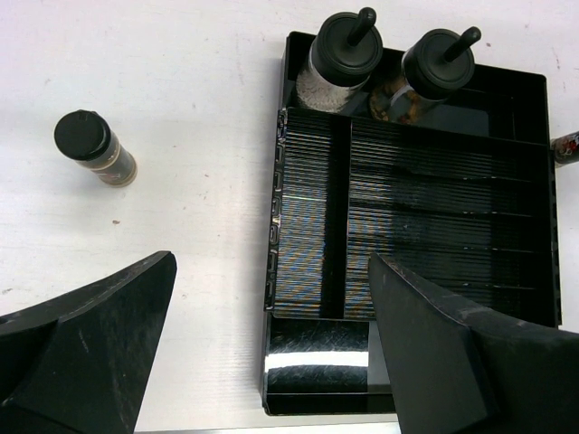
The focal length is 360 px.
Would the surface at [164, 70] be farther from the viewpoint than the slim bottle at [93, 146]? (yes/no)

Yes

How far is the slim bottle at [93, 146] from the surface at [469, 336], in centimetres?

28.6 centimetres

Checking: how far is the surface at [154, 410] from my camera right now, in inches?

13.8 inches

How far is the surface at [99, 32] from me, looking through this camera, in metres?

0.391 metres

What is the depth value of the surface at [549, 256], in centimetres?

39.8 centimetres

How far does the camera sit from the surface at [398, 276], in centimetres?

11.2 centimetres

